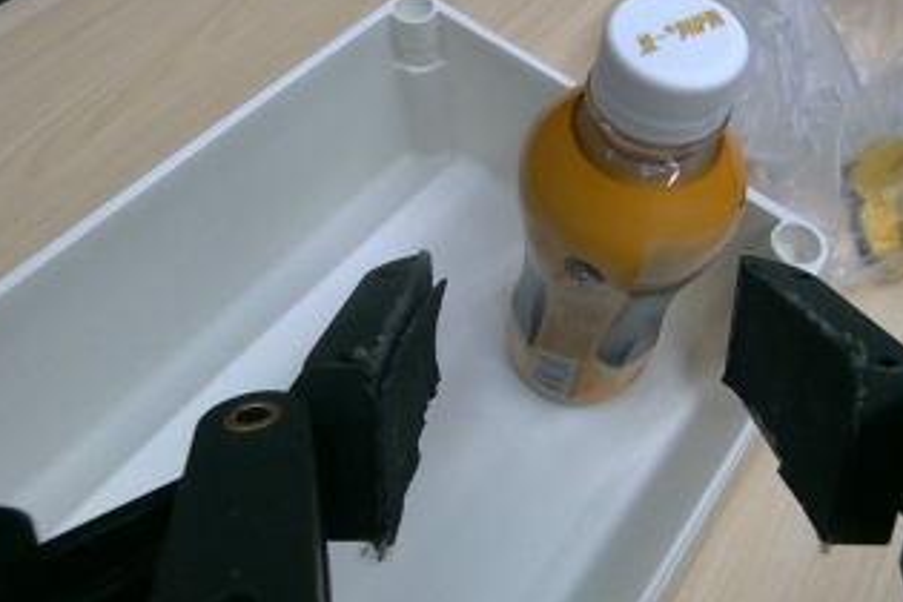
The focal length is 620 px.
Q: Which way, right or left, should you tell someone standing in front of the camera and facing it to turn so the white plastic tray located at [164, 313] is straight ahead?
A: Right.
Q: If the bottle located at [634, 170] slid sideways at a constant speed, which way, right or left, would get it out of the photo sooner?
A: Right.
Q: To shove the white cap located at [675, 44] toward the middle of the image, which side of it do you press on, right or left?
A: Right.
